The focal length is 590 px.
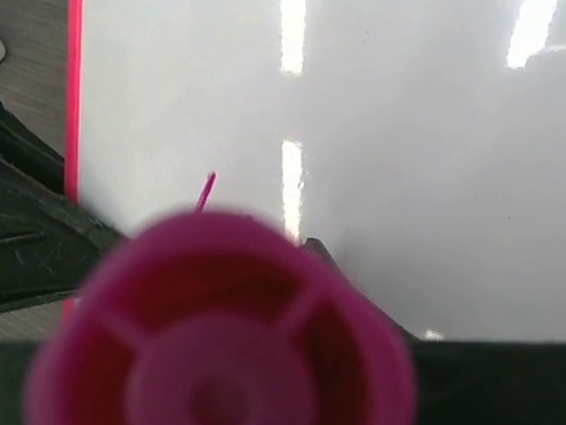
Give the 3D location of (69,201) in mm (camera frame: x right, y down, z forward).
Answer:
(-73, -4, 201)

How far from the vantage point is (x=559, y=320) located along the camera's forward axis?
15.5cm

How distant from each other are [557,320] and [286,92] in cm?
9.8

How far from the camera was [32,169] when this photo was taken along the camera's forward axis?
217 mm

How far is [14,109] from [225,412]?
43.4 cm

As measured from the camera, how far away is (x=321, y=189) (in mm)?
176

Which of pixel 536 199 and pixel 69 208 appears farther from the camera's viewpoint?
pixel 69 208

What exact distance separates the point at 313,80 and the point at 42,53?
0.337m

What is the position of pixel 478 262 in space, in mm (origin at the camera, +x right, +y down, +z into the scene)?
(54, 14, 161)

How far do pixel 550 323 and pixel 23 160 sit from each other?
185mm

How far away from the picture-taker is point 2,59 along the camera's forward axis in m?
0.444

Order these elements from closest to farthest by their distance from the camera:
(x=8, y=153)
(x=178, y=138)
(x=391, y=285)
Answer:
1. (x=391, y=285)
2. (x=178, y=138)
3. (x=8, y=153)

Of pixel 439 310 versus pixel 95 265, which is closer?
pixel 439 310

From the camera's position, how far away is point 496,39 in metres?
0.147

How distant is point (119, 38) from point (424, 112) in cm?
10.6

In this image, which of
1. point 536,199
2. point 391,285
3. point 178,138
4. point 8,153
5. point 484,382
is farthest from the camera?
point 8,153

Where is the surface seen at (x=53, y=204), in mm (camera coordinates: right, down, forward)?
(-76, -3, 195)

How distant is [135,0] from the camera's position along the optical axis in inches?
7.48

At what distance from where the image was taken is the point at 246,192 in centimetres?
18.7

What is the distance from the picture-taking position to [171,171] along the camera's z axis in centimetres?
19.7

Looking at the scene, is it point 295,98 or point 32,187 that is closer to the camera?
point 295,98

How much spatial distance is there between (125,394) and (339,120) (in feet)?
0.437

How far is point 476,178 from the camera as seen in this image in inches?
6.17
